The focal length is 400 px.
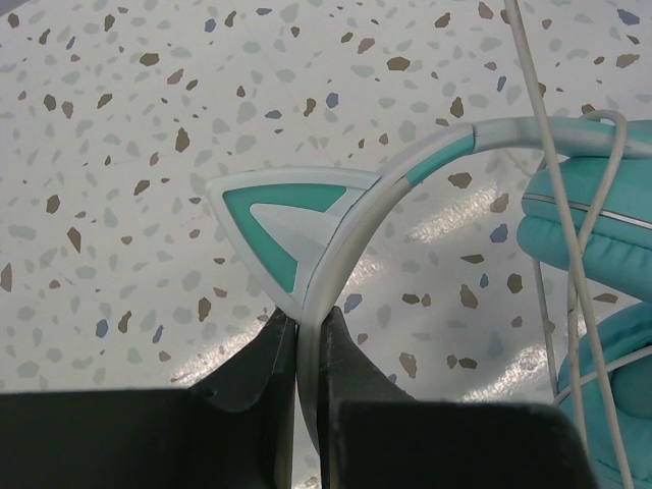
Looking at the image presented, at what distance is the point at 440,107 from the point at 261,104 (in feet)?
0.55

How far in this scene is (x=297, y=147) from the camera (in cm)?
36.6

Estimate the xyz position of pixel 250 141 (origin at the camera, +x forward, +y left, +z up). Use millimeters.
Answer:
(372, 77, 100)

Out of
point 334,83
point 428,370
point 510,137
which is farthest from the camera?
point 334,83

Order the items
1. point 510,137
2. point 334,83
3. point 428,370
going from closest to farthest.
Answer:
point 510,137, point 428,370, point 334,83

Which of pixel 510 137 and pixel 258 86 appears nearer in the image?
pixel 510 137

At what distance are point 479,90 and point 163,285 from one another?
335 millimetres

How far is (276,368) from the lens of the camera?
0.09 meters

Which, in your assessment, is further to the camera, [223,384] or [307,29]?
[307,29]

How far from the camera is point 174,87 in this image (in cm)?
39.4

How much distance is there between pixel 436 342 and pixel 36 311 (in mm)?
359

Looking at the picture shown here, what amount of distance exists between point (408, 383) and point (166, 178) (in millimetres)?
284

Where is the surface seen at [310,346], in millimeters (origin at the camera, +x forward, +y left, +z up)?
(124, 7, -31)

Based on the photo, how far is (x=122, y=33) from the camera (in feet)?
1.36

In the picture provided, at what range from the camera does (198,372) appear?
33.3cm

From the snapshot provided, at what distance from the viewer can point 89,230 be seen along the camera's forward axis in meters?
0.37

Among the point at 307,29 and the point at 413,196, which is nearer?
the point at 413,196

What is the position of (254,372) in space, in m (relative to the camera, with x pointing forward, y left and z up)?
(0.082, 0.016, -0.026)

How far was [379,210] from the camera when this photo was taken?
0.12 m

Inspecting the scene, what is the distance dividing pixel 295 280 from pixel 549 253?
0.08 m

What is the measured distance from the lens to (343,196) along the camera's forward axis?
0.12 metres

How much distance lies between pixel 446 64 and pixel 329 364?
35.8 cm

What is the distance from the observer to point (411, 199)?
34.5 centimetres
